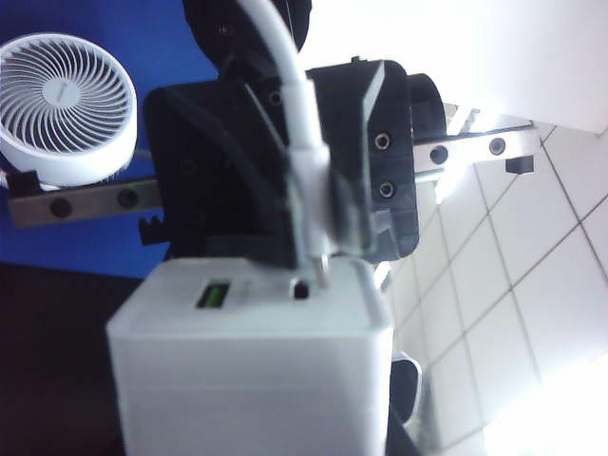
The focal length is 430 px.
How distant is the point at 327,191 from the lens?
0.090 meters

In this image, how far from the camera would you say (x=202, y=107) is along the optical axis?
123 millimetres

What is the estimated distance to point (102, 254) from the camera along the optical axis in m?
0.773

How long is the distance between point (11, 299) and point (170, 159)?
1.761 feet

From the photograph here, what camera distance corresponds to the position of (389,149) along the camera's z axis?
0.163 m

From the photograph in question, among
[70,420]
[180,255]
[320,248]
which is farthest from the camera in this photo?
[70,420]

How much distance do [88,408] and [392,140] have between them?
1.541 feet

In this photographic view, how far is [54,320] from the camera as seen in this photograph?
1.769ft

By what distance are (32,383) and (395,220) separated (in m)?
0.487

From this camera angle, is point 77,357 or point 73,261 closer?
point 77,357

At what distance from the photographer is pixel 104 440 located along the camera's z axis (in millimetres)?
455

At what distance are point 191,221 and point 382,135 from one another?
77 mm

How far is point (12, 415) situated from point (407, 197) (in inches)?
19.52

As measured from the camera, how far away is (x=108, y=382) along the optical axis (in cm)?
49.4

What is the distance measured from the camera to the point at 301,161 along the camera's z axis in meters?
0.091

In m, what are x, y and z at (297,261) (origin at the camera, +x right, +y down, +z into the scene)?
(-0.002, 0.007, 0.090)

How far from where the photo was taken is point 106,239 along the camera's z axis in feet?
2.530

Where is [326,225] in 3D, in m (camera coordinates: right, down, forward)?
(0.003, 0.000, 0.089)

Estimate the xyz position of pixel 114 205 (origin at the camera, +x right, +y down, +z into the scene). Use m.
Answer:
(-0.075, -0.008, 0.166)

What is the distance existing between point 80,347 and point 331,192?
52.9 centimetres

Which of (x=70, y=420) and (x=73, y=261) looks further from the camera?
(x=73, y=261)

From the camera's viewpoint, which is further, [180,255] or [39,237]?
[39,237]

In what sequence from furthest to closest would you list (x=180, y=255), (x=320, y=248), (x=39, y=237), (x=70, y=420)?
(x=39, y=237)
(x=70, y=420)
(x=180, y=255)
(x=320, y=248)
